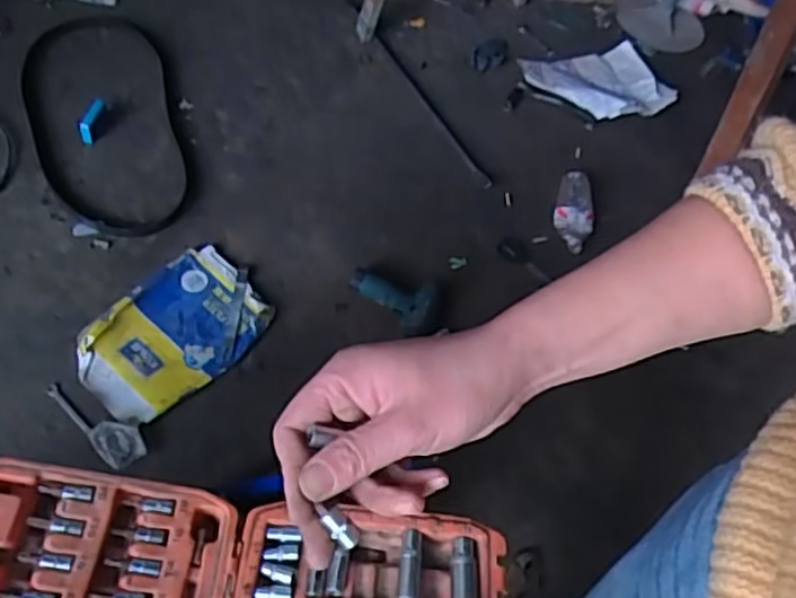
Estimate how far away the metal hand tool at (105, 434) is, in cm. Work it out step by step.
Edges: (54, 383), (125, 468)
Real span across the line of sight ≈ 18.8 cm
Span in pixels = √((125 - 54)² + (468 - 383)²) = 111 px
Focal length ≈ 740 px
Distance from the camera = focal length × real span / span in pixels = 740 × 18.8 / 111 = 125.3 cm
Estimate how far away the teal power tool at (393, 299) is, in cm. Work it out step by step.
Edges: (350, 282), (439, 301)
Real span across the line of sight ≈ 17.9 cm
Span in pixels = √((439 - 350)² + (301 - 282)²) = 91 px
Distance from the camera = focal length × real span / span in pixels = 740 × 17.9 / 91 = 145.6 cm
